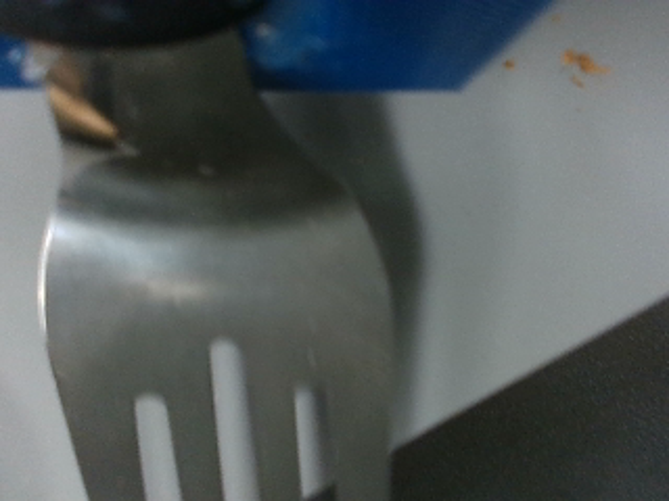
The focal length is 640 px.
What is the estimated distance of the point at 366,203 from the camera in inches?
3.58

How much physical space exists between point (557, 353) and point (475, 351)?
0.044 feet

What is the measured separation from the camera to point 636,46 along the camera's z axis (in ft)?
0.279

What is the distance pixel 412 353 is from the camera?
10.2 cm

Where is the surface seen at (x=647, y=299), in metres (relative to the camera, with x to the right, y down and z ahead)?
(0.047, 0.008, 0.101)

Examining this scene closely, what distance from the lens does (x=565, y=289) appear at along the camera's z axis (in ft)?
0.325

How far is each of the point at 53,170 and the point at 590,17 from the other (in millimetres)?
73

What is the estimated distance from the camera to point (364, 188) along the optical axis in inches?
3.54

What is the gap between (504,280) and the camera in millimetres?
98

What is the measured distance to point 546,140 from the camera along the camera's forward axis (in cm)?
8.9

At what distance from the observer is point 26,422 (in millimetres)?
101

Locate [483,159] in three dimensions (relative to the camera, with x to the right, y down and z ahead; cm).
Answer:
(2.0, -1.2, 9.0)

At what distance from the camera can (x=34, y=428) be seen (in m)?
0.102

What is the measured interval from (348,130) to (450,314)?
3.3cm

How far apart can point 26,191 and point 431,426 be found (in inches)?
2.86

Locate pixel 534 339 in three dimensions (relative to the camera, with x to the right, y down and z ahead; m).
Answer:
(0.030, 0.015, 0.103)

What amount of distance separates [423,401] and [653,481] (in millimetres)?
191
